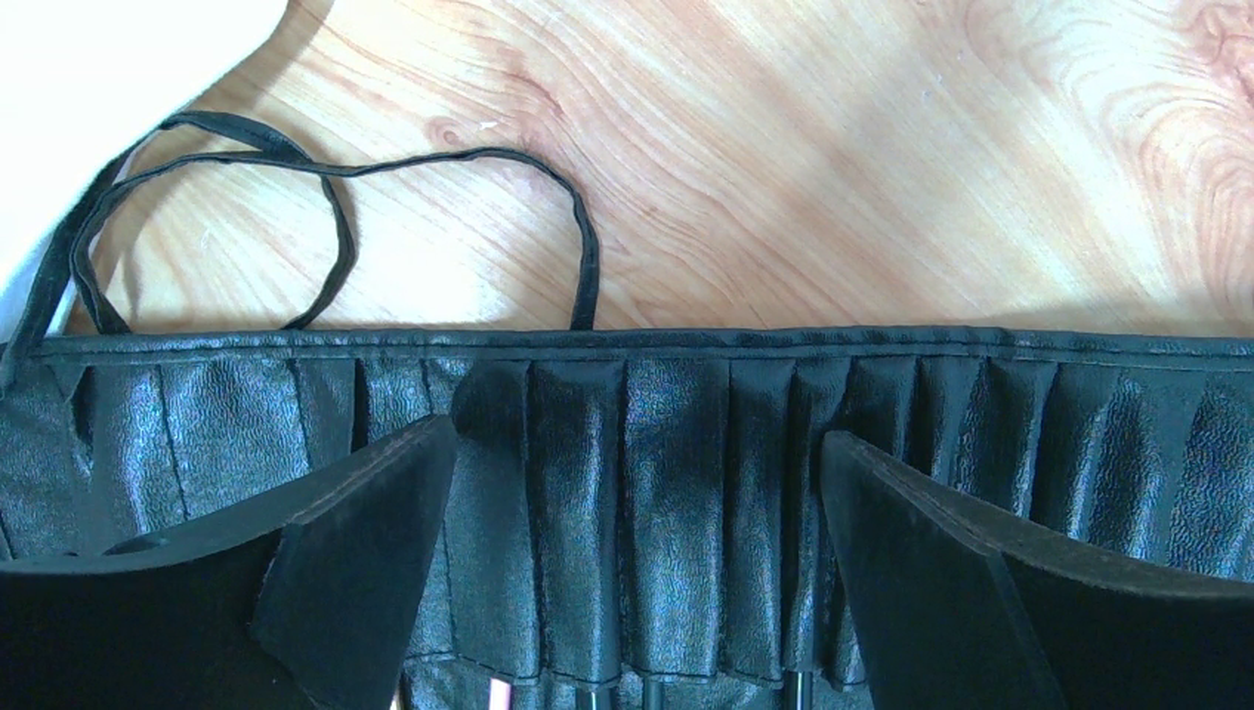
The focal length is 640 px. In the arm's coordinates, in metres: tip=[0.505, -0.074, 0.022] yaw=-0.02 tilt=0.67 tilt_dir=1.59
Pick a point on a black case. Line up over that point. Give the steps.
Black case: at (667, 488)
Spot straight below the gripper: (635, 440)
Gap right in the image: about 0.008 m
Gap up in the image: about -0.009 m
Image right, in the arm's axes = (cos(yaw), sin(yaw)) = (cos(-0.02), sin(-0.02)) = (1.000, -0.020)
Image up, in the arm's axes = (-sin(yaw), cos(yaw)) = (0.020, 1.000)
Move = gap right * image right + gap up * image up = 0.008 * (1.000, -0.020) + (-0.009) * (0.020, 1.000) = (0.008, -0.009) m
New position = tip + move = (0.505, -0.074) + (0.008, -0.009) = (0.513, -0.083) m
Length of the move = sqrt(0.008^2 + (-0.009)^2) = 0.012 m
Lined up already (within 0.02 m)? 0.012 < 0.02, so yes
